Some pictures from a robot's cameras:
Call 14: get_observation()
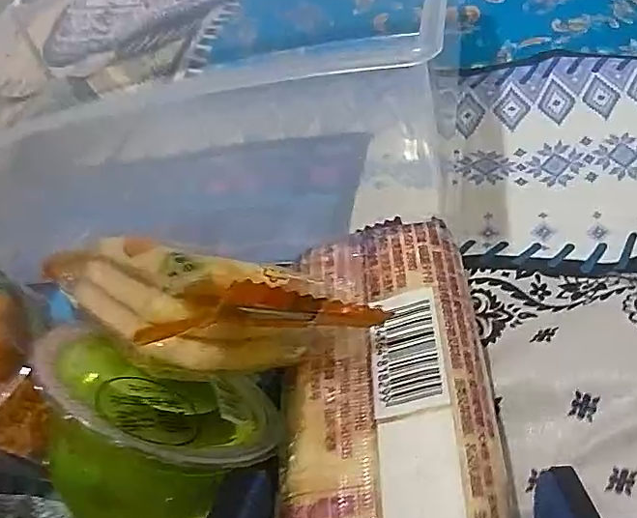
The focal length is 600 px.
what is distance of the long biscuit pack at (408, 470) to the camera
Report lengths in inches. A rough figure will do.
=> The camera is 4 in from the long biscuit pack at (408, 470).
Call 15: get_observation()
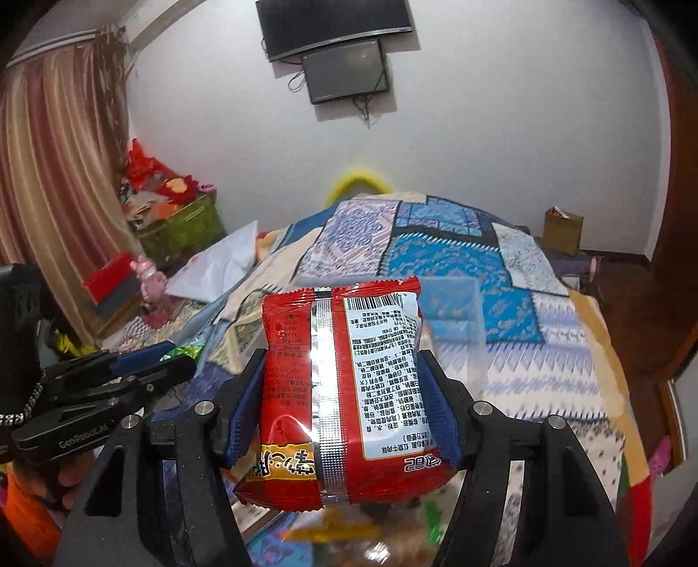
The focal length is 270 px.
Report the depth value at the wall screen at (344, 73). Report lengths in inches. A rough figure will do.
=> I'd estimate 38 in.
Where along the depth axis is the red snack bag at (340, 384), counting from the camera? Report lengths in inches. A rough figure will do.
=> 4 in from the camera.
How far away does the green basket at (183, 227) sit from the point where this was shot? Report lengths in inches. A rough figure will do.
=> 55 in.
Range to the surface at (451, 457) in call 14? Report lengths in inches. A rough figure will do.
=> The depth is 4 in.
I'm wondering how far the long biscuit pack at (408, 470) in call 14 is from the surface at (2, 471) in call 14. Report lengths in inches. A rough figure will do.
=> That's roughly 4 in.
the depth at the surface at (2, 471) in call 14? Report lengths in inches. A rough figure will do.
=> Roughly 6 in from the viewpoint.
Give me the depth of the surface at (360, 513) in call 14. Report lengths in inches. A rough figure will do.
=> Estimated at 4 in.
